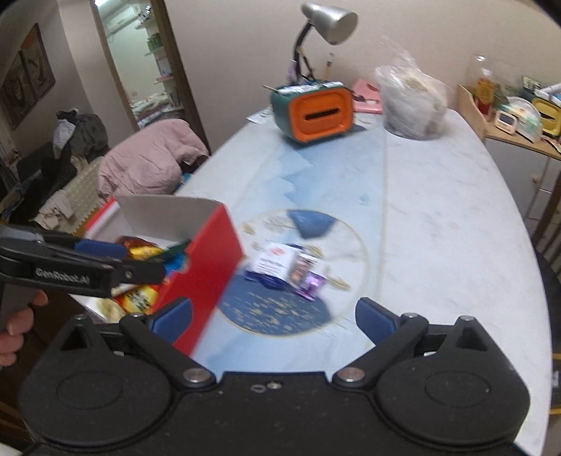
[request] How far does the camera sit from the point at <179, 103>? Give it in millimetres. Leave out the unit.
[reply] 2677
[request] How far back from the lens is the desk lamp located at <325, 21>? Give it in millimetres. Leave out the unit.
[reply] 546
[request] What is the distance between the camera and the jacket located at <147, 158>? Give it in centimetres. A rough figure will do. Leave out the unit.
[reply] 98
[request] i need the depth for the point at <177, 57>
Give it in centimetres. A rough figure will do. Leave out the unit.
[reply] 208
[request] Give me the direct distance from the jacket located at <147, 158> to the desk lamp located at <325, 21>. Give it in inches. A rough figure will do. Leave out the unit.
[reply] 34
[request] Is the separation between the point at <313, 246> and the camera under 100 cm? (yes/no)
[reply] Yes
